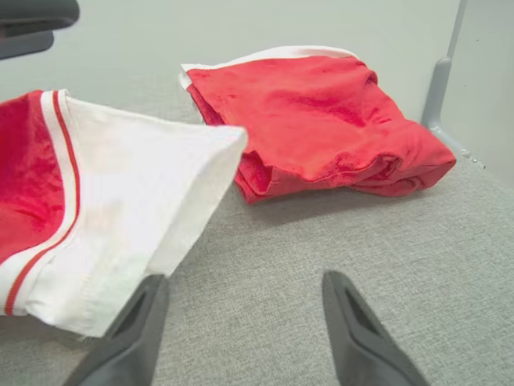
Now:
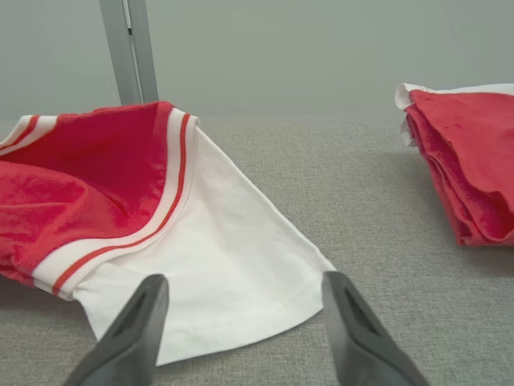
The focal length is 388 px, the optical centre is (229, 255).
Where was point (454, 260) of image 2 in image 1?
[245, 218]
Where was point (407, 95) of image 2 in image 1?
[187, 75]
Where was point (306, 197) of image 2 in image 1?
hidden
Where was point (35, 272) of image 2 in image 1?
moved
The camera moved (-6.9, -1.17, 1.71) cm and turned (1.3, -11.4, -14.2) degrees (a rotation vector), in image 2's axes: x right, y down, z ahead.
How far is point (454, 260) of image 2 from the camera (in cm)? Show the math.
In image 1: (245, 218)
Lens distortion: small
With the camera's turn undone = (245, 218) rotated by (-1.3, 11.4, 14.2) degrees = (331, 241)
Shift in x = 331 - 454 = -123 px
Pixels from centre = 331 - 229 = 102 px
Depth = (focal length · move right - pixels from centre · move ahead) / shift = (388 · (-6.9) - 102 · 1.71) / (-123) = (-2677.2 - 174.42) / (-123) = -2851.62 / (-123) = 23.2 cm
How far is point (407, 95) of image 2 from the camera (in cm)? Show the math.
In image 1: (187, 75)
Lens distortion: small
With the camera's turn undone = (187, 75) rotated by (-1.3, 11.4, 14.2) degrees = (308, 89)
Shift in x = 308 - 407 = -99 px
Pixels from centre = 308 - 229 = 79 px
Depth = (focal length · move right - pixels from centre · move ahead) / shift = (388 · (-6.9) - 79 · 1.71) / (-99) = (-2677.2 - 135.09) / (-99) = -2812.29 / (-99) = 28.4 cm
